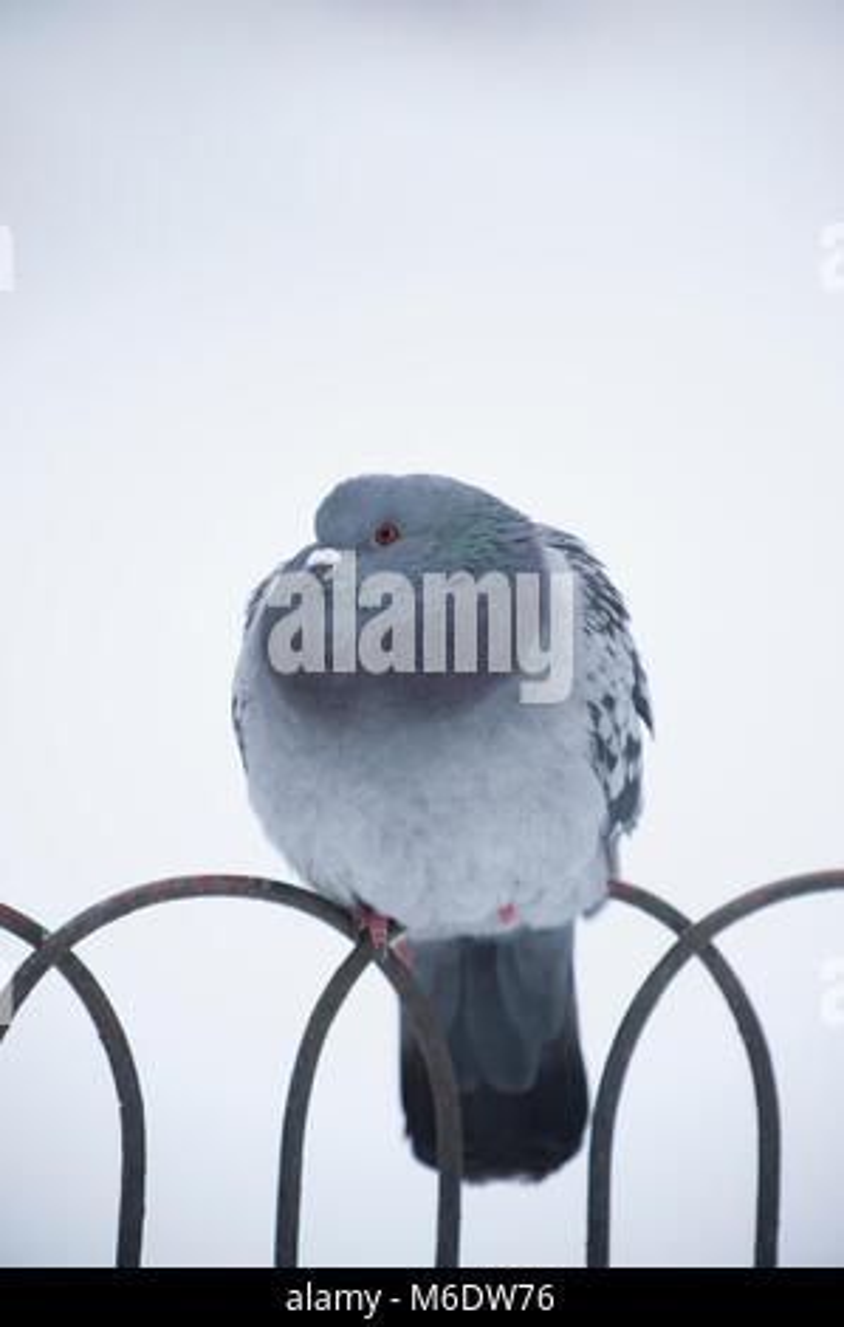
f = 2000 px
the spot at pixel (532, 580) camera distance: 70 centimeters
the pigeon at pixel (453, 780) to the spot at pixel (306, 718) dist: 6 centimeters
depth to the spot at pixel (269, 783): 71 centimeters
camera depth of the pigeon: 68 centimeters
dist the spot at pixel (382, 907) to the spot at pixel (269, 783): 6 centimeters
